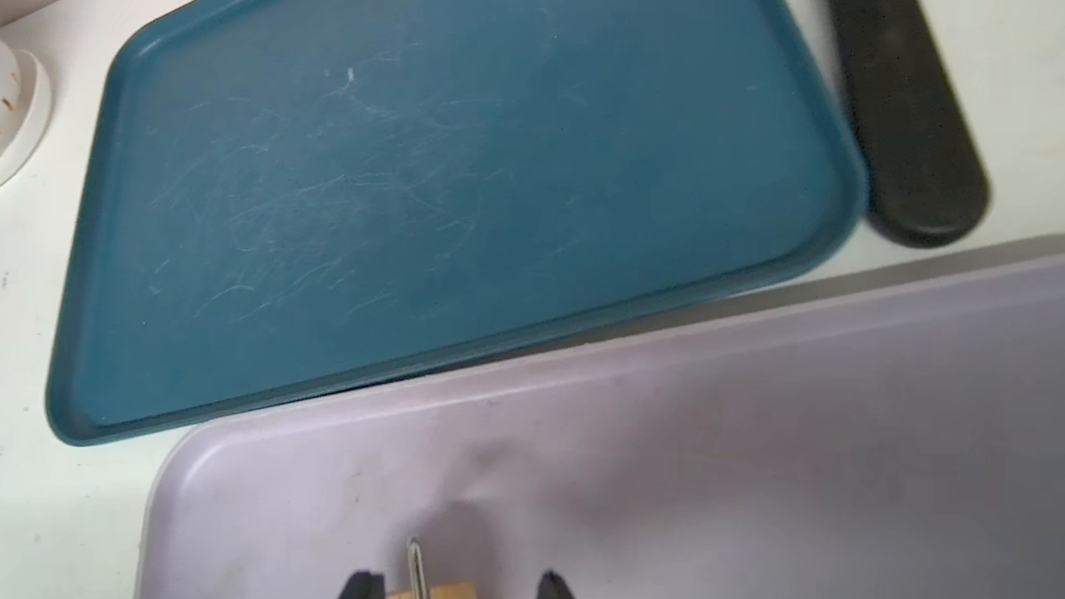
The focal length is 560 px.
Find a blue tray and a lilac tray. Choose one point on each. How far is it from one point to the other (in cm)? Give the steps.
Blue tray: pixel (492, 131), depth ~ 26.3 cm
Lilac tray: pixel (887, 517), depth ~ 16.7 cm
Gap across the image ~ 17.2 cm
Depth gap = 26.3 - 16.7 = 9.6 cm
Straight-line distance = sqrt(gap across the image**2 + depth gap**2) = sqrt(17.2**2 + 9.6**2) = 19.7 cm
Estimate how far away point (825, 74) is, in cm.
22.4
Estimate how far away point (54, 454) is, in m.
0.291
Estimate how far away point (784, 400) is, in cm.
18.7
